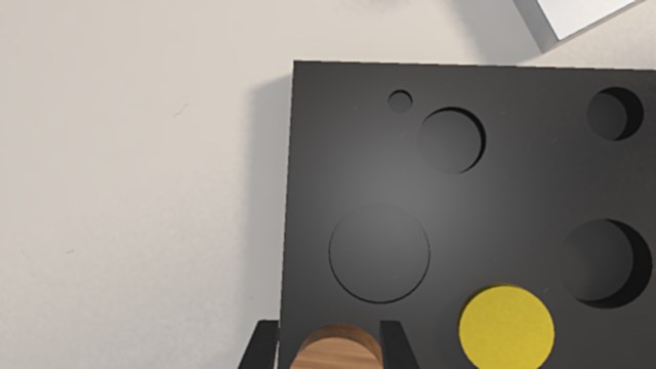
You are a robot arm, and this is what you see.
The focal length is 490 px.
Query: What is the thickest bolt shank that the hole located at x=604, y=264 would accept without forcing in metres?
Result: 0.039
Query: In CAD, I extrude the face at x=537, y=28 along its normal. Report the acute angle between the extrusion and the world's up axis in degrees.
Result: 90
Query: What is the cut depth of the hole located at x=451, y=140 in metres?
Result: 0.013
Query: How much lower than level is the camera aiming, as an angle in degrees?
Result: 84
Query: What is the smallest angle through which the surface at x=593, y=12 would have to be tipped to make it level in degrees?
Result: 0
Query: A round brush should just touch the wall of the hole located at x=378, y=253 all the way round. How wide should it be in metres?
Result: 0.045
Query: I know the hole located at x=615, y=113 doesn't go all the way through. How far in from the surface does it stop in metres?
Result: 0.015
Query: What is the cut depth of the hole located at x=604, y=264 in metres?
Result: 0.017
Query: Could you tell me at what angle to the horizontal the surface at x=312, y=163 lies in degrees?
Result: 0
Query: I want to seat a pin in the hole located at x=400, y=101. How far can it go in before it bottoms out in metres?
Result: 0.008
